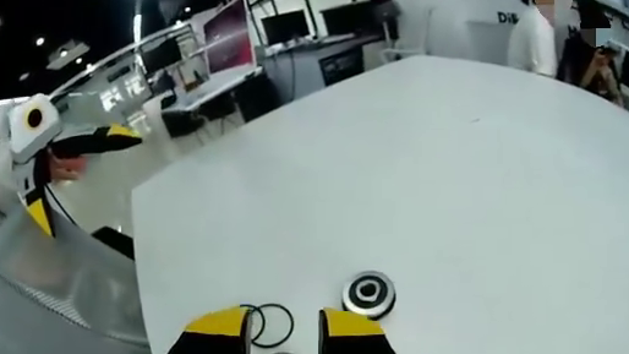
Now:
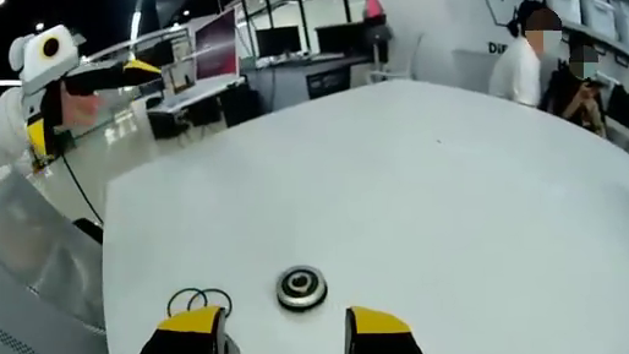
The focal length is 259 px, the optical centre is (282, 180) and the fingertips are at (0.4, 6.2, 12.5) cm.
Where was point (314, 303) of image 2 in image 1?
[383, 312]
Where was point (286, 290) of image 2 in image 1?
[355, 301]
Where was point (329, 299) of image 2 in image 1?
[396, 306]
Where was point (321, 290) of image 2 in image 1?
[390, 298]
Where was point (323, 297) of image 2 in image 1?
[392, 304]
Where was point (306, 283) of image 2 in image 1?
[375, 291]
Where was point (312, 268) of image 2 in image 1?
[378, 274]
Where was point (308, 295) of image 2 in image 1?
[378, 305]
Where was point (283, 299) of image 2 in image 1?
[351, 311]
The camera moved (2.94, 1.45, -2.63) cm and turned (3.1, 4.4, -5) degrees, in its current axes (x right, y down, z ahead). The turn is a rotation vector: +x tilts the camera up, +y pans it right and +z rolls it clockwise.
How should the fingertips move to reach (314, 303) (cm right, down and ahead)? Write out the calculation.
Same point in image 1: (383, 312)
Lens distortion: too large to triangulate
Estimated depth ~ 19.1 cm
Right of the camera ~ 2.6 cm
Down from the camera ~ 9.8 cm
Offset = (right, down, depth) - fingertips = (2.6, 9.8, 19.1) - (0.4, 6.2, 12.5) = (2.2, 3.6, 6.6) cm
Is that point where the fingertips would close? no
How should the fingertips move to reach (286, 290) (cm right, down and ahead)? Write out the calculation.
Same point in image 1: (355, 301)
Lens distortion: too large to triangulate
Estimated depth ~ 20.1 cm
Right of the camera ~ 0.4 cm
Down from the camera ~ 9.1 cm
Offset = (right, down, depth) - fingertips = (0.4, 9.1, 20.1) - (0.4, 6.2, 12.5) = (0.0, 2.9, 7.6) cm
Is that point where the fingertips would close? no
